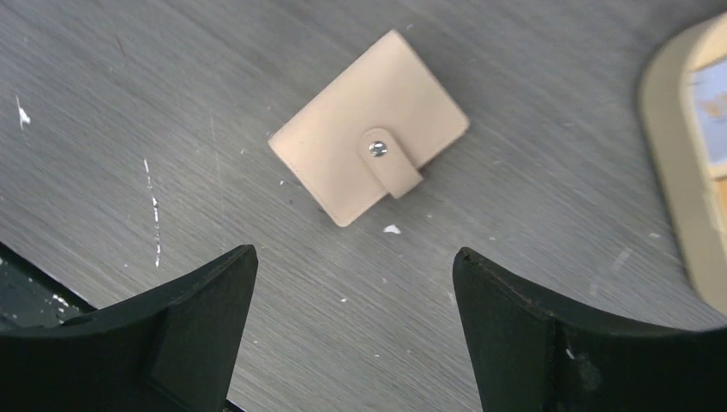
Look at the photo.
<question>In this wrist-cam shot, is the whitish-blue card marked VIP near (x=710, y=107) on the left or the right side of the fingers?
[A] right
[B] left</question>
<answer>A</answer>
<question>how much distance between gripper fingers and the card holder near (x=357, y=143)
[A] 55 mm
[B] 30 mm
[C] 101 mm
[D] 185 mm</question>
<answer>C</answer>
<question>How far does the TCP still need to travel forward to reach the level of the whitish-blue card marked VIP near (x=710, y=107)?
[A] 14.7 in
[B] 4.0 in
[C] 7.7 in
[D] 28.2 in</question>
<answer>B</answer>
